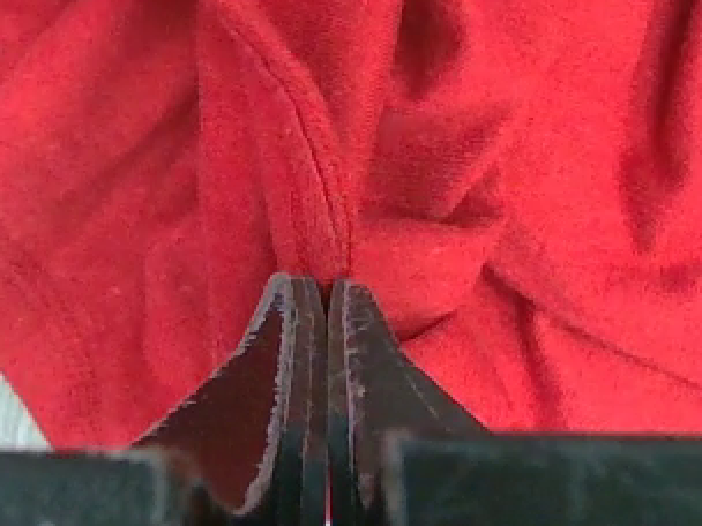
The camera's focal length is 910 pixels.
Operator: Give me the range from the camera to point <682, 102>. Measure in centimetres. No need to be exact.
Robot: 20 centimetres, roughly.
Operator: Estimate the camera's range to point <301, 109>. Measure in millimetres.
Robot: The depth is 151 millimetres.
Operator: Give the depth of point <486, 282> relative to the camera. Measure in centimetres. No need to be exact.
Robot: 22 centimetres or so.
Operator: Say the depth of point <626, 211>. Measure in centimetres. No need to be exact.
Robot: 21 centimetres or so.
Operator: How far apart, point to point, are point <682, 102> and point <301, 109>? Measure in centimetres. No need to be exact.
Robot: Around 10 centimetres.
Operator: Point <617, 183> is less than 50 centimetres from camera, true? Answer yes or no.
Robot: Yes
